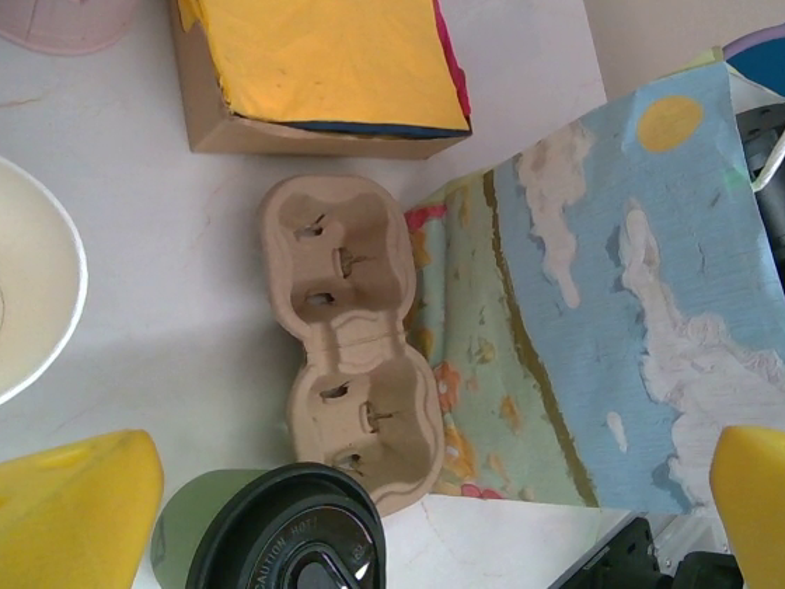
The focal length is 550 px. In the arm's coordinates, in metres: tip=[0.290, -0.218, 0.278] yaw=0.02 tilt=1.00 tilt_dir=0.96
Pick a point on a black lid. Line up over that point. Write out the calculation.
Black lid: pixel (302, 529)
Spot straight below the gripper: (91, 433)
Error right in the picture ≈ 0.056 m
Error up in the picture ≈ -0.036 m
Picture right, in the arm's axes = (cos(yaw), sin(yaw)) = (cos(0.02), sin(0.02)) = (1.000, 0.020)
Picture up, in the arm's axes = (-sin(yaw), cos(yaw)) = (-0.020, 1.000)
Move = error right · picture right + error up · picture up = 0.056 · (1.000, 0.020) + (-0.036) · (-0.020, 1.000) = (0.057, -0.035) m
Goal = tip + move = (0.290, -0.218) + (0.057, -0.035) = (0.347, -0.253) m
Distance to move = √(0.057² + (-0.035)²) = 0.067 m
Lined up already (within 0.02 m)? 0.067 ≥ 0.02, so no
